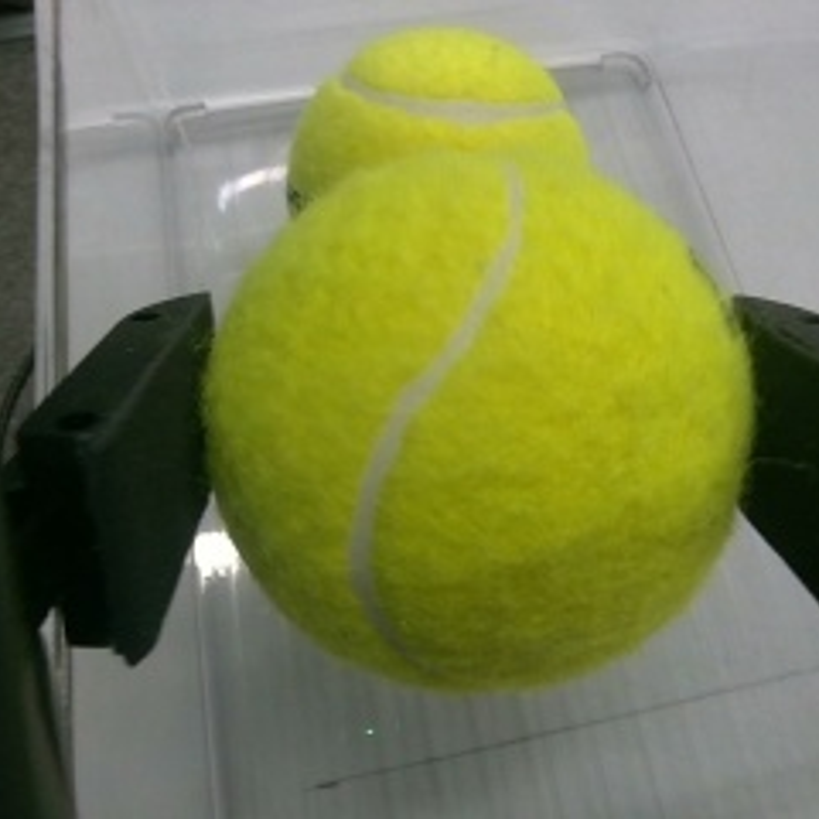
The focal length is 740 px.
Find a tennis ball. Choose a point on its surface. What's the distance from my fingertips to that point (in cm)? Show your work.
Where the fingertips would meet: pixel (452, 377), depth ≈ 10.8 cm
Tennis ball: pixel (438, 87), depth ≈ 13.6 cm
Forward = object depth − fingertip depth = 13.6 − 10.8 = 2.8 cm
Right of the fingertips ≈ -0.1 cm
Down from the fingertips ≈ -5.5 cm
Distance = √(forward² + right² + down²) = √(2.8² + (-0.1)² + (-5.5)²) = 6.2 cm
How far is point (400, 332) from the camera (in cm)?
7.6
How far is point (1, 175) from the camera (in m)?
1.018
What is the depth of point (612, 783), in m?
0.154
